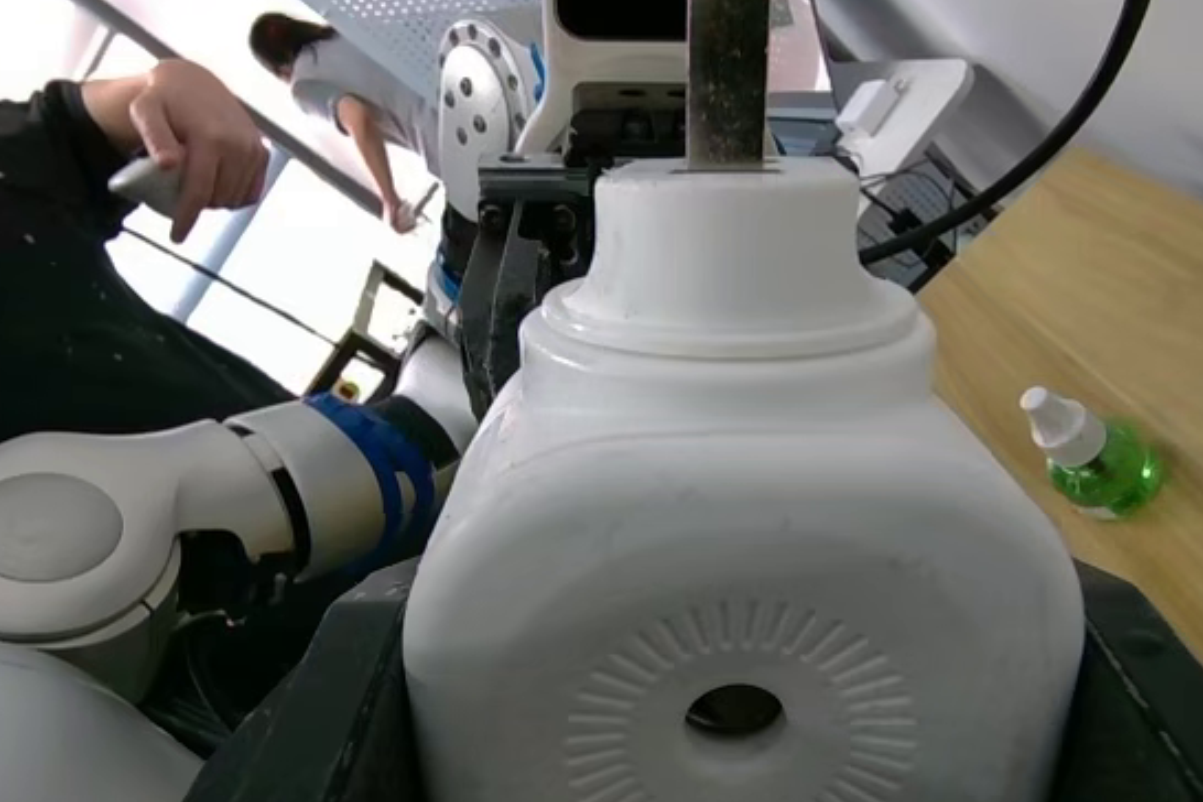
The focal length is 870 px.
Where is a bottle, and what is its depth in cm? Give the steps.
Pixel: (1107, 468)
Opposite edges: (1027, 391), (1143, 506)
Span in pixels = √((1143 - 1027)² + (506 - 391)²) = 163 px
Actual span ≈ 7.8 cm
Distance from the camera = focal length × actual span / span in pixels = 870 × 7.8 / 163 = 41.6 cm
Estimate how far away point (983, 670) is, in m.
0.070
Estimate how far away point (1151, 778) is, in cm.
6.3
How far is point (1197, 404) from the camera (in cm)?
40.5
